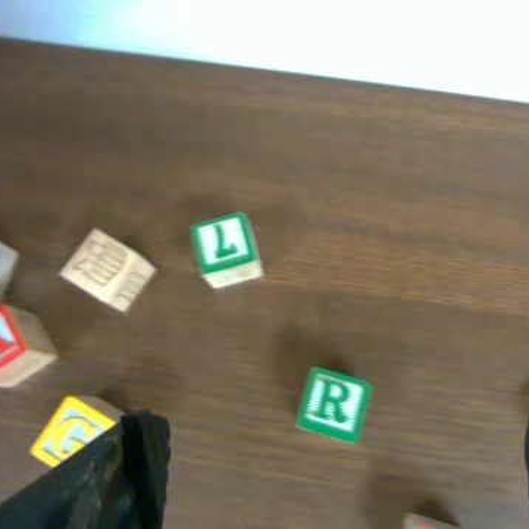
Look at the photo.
Relative to my fingertips, how far to the side is the green-faced block at 332,413?
right: 1 mm
How much more must the gripper move forward for its fingers to be level with the green-faced block at 332,413?
A. 107 mm B. 53 mm
A. 107 mm
